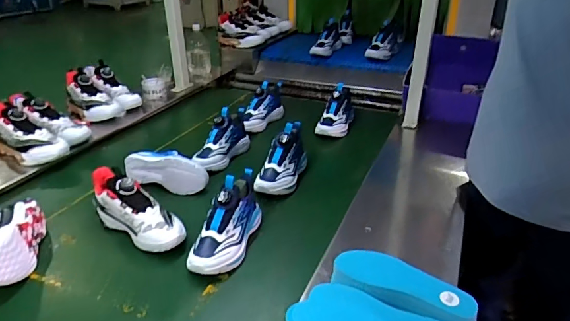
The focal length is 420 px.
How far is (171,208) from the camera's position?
97.1cm

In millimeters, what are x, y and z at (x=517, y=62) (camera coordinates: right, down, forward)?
(432, -182, 777)

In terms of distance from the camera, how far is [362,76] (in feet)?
5.268

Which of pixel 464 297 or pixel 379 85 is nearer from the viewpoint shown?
pixel 464 297

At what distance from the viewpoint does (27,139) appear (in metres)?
1.067

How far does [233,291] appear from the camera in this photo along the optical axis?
2.443 ft

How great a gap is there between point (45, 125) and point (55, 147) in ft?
0.339

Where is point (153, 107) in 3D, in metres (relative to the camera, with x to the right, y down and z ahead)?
(-0.458, -0.182, 1.457)

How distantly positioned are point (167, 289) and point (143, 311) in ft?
0.179

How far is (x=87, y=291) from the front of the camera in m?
0.741

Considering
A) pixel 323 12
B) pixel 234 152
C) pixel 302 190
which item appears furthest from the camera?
pixel 323 12

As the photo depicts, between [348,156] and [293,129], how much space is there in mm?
215

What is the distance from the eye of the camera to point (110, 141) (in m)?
1.318

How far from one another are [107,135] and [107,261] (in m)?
0.633

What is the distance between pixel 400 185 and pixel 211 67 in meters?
0.913

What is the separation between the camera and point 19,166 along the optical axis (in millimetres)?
1107

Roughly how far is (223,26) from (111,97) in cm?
63.4

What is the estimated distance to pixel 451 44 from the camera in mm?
1371

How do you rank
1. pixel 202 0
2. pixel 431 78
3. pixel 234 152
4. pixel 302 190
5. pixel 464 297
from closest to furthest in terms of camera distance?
pixel 464 297 → pixel 302 190 → pixel 234 152 → pixel 431 78 → pixel 202 0

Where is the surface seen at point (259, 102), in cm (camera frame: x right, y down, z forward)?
(-7.9, -18.0, 130.8)

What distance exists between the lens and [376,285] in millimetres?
634

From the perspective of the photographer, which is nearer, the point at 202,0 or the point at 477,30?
the point at 477,30
